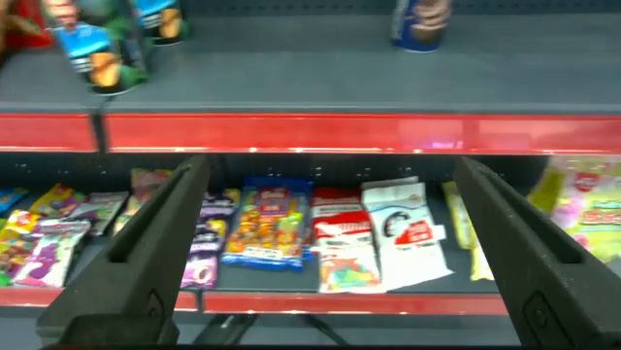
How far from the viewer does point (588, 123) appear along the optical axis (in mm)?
316

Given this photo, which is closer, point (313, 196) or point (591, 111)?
point (591, 111)

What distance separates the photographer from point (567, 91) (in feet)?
1.13

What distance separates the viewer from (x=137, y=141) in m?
0.33

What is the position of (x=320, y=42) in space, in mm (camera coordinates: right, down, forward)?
(16, -196, 454)

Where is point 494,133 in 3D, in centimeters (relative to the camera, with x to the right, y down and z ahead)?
(18.7, -4.7, 32.2)

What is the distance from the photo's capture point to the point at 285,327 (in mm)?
964

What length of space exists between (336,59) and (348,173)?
0.41 metres

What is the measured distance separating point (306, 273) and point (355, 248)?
11.2 centimetres

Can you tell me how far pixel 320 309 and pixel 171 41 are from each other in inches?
21.13

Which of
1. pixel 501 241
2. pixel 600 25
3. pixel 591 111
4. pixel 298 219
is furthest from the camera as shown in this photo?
pixel 298 219

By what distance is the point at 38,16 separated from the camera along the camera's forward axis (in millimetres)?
456

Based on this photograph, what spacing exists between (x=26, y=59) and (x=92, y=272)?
52.0cm

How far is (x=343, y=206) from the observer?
0.72 meters

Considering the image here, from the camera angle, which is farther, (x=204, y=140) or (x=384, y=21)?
(x=384, y=21)

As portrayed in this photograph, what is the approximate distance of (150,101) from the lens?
0.34 metres

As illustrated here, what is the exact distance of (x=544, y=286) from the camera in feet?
0.26

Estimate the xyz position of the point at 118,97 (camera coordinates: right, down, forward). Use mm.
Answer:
(-208, -90, 347)

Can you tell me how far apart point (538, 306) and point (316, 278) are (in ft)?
1.90

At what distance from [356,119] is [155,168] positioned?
2.183 ft

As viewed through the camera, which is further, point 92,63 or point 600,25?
point 600,25

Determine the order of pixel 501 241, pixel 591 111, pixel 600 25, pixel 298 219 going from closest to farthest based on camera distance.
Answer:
pixel 501 241 → pixel 591 111 → pixel 600 25 → pixel 298 219

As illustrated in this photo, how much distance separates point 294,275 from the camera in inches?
25.14
